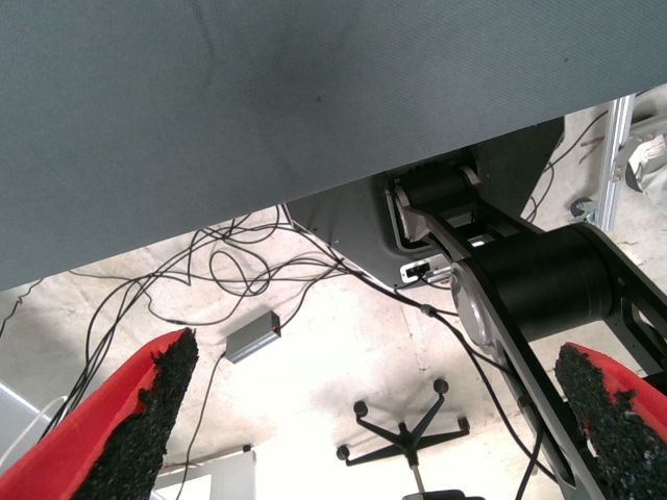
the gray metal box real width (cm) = 9.5
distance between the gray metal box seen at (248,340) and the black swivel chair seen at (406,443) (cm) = 105.9
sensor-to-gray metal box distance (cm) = 142.3
